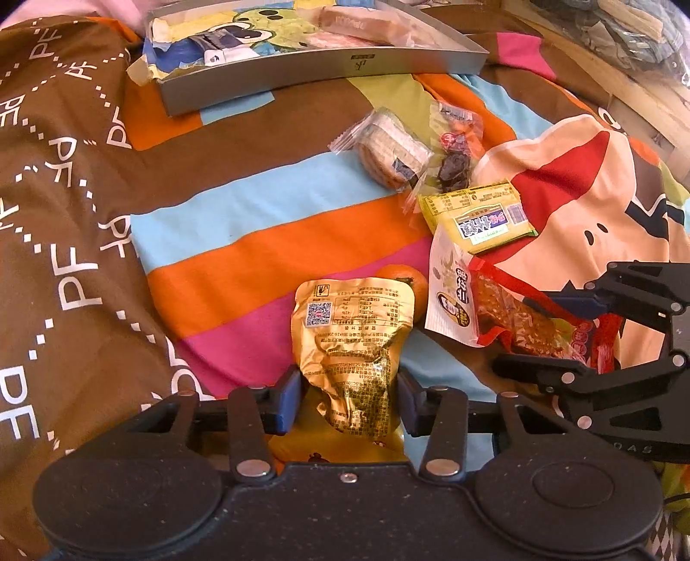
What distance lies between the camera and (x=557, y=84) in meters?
0.299

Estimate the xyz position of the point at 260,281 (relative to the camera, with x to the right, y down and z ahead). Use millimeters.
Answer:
(-48, -8, 170)

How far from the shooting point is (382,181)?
0.702ft

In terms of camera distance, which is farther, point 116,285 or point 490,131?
point 490,131

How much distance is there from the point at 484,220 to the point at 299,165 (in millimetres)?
139

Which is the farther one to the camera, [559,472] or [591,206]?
[591,206]

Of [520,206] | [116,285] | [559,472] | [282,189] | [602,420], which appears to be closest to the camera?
[559,472]

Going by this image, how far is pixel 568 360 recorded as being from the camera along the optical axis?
0.434ft

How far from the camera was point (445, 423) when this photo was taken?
0.079 meters

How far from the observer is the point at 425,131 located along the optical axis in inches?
9.54

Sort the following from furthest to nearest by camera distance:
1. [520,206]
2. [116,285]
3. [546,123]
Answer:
1. [546,123]
2. [520,206]
3. [116,285]

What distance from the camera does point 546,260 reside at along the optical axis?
0.735ft

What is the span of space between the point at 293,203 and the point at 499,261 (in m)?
0.152

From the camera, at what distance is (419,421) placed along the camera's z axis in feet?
0.329

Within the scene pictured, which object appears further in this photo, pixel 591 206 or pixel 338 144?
pixel 591 206

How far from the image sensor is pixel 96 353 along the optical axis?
4.34 inches

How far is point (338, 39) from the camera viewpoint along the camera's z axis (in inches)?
9.07

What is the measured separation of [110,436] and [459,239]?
0.217 m

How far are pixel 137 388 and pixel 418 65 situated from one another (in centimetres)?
34.2

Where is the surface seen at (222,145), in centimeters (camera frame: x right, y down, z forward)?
(-9.0, -10.8, 19.9)

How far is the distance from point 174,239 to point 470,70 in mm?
356

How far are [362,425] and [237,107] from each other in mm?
238

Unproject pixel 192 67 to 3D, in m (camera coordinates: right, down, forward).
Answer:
(-0.109, -0.160, 0.163)
